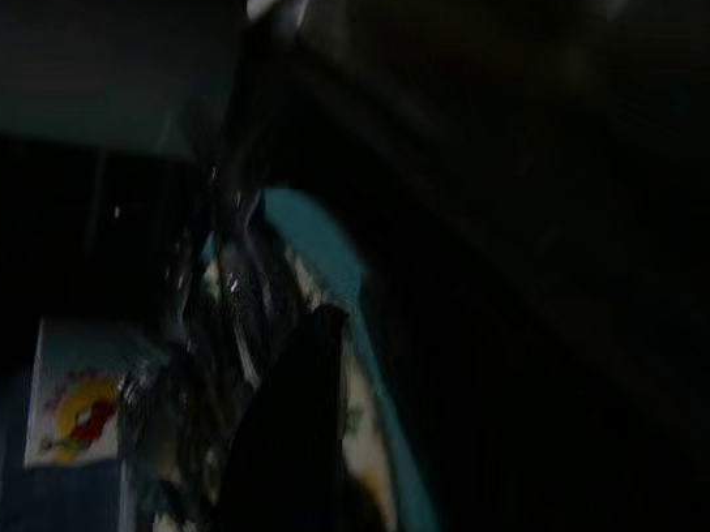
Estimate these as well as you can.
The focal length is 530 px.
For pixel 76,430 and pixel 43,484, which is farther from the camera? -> pixel 43,484
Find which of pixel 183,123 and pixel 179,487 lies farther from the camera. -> pixel 183,123
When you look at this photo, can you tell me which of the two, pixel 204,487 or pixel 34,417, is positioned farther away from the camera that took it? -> pixel 34,417
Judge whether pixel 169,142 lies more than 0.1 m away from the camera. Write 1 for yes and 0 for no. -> 1
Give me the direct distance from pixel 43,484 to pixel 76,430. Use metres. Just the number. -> 0.097
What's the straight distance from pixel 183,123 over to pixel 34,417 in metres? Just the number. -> 0.179
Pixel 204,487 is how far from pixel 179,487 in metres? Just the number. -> 0.022
